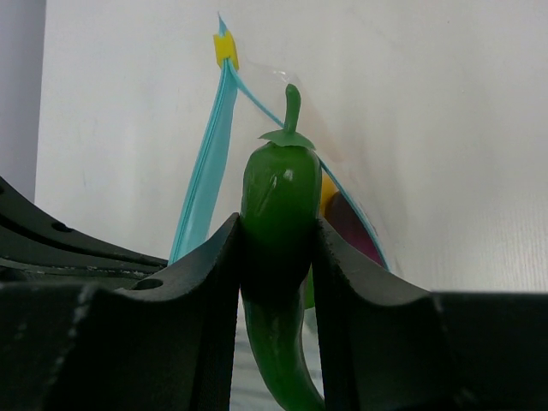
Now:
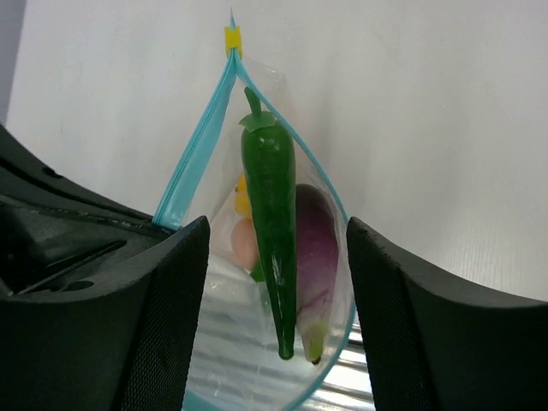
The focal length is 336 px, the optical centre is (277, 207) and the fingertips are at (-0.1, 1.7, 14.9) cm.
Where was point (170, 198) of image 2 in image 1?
[184, 234]
